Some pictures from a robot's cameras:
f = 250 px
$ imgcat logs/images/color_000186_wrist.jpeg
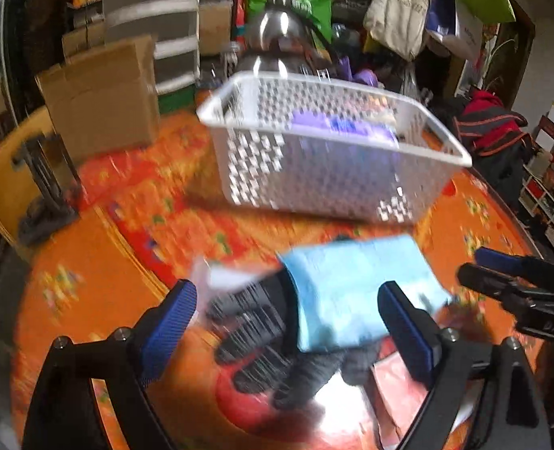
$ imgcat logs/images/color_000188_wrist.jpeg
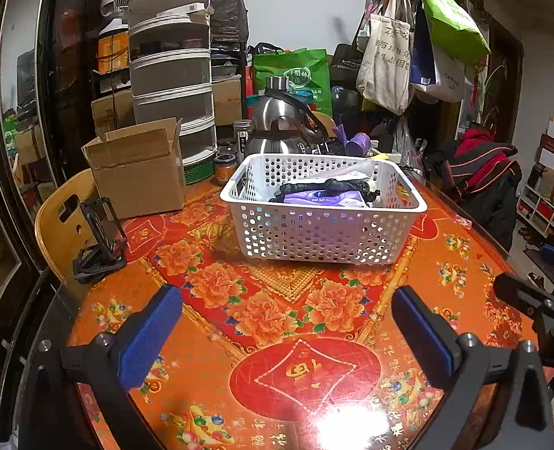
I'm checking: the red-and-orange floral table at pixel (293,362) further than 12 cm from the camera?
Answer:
yep
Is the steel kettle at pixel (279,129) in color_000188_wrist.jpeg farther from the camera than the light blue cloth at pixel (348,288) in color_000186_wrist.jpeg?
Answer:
yep
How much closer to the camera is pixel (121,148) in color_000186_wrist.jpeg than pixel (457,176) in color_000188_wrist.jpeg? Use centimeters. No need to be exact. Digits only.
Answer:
36
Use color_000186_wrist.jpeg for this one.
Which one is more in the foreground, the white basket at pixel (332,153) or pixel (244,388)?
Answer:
pixel (244,388)
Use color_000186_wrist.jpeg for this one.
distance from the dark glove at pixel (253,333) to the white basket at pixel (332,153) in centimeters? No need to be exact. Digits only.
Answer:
17
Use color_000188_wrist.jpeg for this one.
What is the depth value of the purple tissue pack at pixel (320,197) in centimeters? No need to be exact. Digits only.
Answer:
36
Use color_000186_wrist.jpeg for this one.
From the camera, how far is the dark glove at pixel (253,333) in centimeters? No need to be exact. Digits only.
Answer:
18
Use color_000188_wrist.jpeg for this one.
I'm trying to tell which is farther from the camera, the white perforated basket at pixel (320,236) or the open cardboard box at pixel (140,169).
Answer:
open cardboard box
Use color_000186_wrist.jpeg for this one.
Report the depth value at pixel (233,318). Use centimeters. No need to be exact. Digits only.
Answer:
19
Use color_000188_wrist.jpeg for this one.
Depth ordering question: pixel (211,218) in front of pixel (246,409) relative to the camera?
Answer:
nope
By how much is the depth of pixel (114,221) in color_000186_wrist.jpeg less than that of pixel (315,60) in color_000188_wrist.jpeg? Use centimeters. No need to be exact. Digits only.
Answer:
71
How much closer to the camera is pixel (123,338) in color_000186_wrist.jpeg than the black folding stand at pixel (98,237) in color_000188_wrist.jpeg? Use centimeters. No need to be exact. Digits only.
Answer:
27
